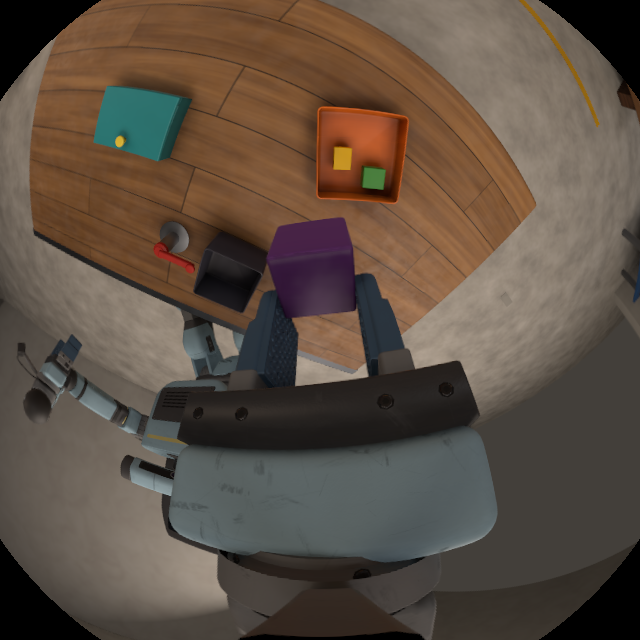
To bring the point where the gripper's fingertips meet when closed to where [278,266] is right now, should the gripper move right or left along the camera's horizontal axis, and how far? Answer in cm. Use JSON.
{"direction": "left", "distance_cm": 2.0}

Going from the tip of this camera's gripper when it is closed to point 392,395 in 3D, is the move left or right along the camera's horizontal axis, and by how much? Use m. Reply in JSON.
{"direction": "right", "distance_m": 0.018}

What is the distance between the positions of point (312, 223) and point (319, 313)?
0.05m

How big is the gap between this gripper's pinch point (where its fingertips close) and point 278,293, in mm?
31

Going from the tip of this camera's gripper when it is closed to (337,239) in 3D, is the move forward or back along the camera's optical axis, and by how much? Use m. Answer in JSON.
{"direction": "back", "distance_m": 0.033}

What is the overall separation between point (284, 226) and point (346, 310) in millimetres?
56

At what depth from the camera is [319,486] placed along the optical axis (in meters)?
0.05

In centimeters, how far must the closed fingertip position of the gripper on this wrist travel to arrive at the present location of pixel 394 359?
6.5

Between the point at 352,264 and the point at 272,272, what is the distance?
0.04 m

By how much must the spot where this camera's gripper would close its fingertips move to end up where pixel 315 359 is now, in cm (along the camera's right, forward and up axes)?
(-1.8, 71.5, -15.1)

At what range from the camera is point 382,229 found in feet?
1.62

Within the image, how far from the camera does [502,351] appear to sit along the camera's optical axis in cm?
223.0

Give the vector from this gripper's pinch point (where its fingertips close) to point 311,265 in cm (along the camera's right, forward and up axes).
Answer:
(-0.5, -3.2, 1.7)

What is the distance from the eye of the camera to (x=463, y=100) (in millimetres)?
256

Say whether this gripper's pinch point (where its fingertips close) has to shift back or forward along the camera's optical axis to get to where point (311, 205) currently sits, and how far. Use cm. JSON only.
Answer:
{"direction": "forward", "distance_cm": 32.5}

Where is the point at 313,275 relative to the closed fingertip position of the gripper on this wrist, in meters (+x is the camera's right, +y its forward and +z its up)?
(-0.005, -0.029, 0.013)

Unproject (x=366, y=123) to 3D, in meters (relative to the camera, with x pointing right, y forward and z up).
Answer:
(0.088, 0.325, 0.370)

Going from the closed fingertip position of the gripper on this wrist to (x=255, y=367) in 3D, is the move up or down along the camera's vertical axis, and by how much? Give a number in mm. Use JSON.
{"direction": "down", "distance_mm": 25}

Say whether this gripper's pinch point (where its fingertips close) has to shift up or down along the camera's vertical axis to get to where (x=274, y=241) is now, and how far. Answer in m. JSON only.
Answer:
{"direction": "up", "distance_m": 0.031}

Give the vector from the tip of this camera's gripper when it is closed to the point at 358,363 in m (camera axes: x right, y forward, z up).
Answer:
(0.144, 0.736, -0.172)
